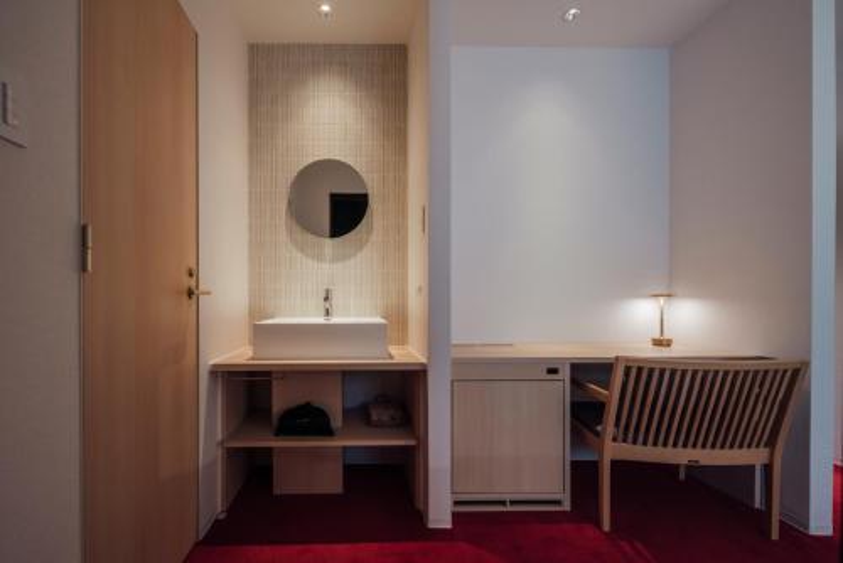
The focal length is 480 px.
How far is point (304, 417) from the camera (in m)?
2.328
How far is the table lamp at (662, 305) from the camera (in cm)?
285.0
